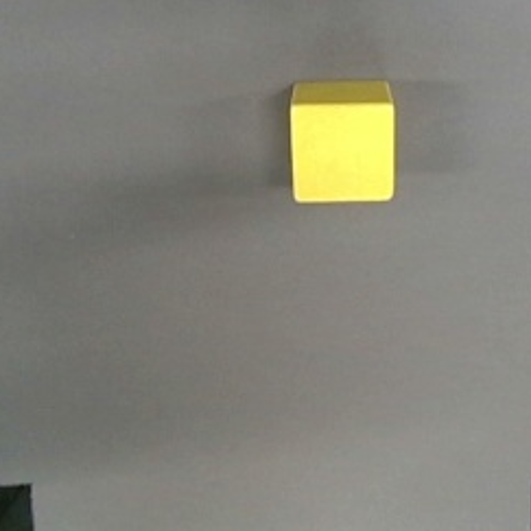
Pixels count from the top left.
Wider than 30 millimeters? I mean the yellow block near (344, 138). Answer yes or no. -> Yes
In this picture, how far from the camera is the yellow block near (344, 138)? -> About 40.8 centimeters
